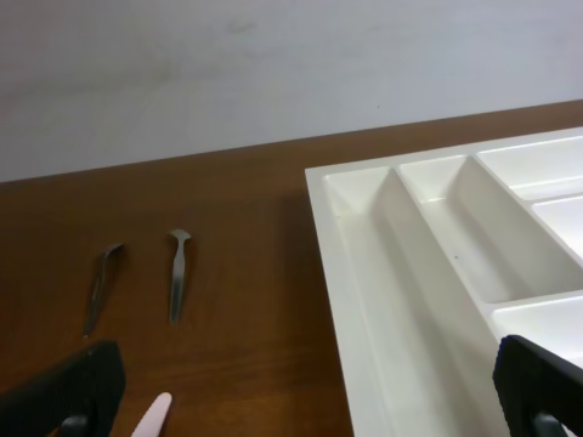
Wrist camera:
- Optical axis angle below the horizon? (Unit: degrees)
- around 34 degrees
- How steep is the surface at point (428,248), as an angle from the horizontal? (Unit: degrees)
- around 83 degrees
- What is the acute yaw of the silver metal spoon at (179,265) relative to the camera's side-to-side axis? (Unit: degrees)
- around 77 degrees
